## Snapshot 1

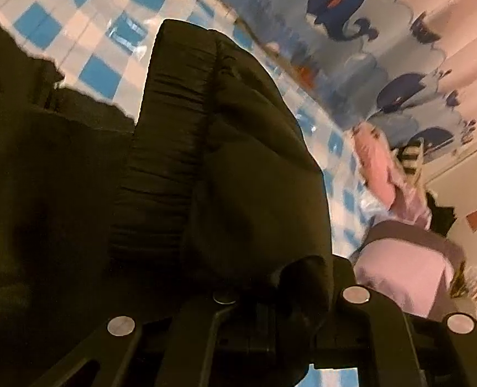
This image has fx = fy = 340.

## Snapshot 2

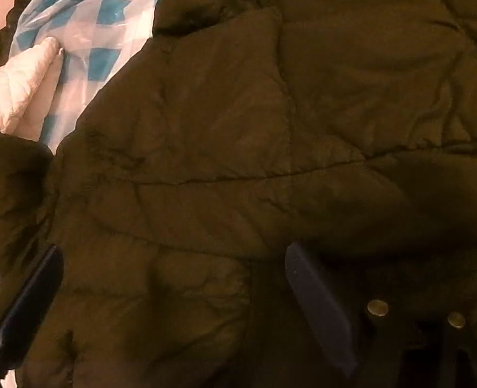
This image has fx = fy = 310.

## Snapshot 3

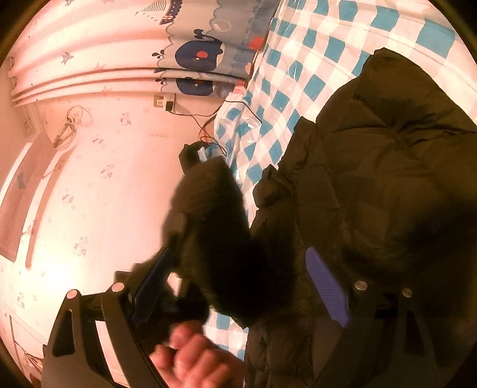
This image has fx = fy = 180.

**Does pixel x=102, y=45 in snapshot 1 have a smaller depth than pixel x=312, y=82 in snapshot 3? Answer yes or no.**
no

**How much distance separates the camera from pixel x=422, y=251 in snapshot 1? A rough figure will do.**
0.72 m

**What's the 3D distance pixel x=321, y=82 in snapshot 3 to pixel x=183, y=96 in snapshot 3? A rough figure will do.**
0.90 m

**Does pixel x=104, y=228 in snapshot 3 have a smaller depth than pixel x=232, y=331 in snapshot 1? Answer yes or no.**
no

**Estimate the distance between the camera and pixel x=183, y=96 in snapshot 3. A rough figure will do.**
0.95 m

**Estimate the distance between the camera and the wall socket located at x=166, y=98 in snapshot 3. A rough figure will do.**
0.95 m

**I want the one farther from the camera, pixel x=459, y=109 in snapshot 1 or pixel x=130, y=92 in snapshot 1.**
pixel x=459, y=109 in snapshot 1

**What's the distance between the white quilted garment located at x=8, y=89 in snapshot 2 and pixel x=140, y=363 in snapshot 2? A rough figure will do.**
0.43 m

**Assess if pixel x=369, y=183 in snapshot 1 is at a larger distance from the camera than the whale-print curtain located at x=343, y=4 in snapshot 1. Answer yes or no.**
yes

